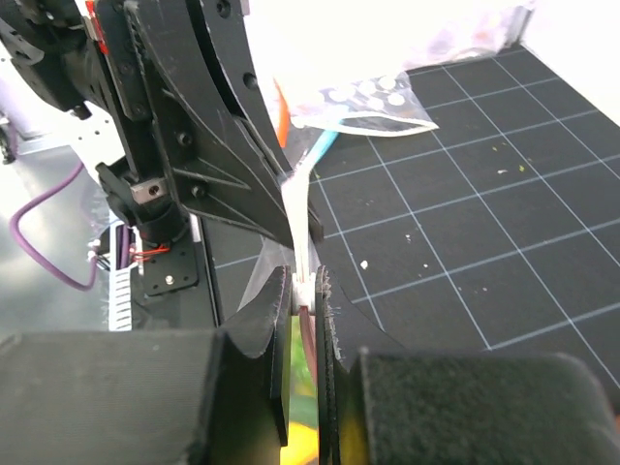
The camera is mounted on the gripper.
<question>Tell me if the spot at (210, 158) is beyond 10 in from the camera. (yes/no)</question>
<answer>no</answer>
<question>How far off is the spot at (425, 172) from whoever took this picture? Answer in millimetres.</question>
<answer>It's roughly 592 mm from the lens.</answer>
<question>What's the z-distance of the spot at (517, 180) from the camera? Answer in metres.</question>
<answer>0.575 m from the camera.</answer>
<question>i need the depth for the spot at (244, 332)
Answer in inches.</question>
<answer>Looks like 3.2 in.</answer>
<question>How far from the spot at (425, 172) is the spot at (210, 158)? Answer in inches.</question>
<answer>roughly 18.4 in</answer>
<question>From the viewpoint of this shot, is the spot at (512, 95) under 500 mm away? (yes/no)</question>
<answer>no</answer>
